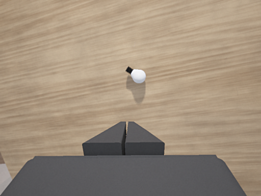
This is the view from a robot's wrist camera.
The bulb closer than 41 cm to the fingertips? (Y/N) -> Y
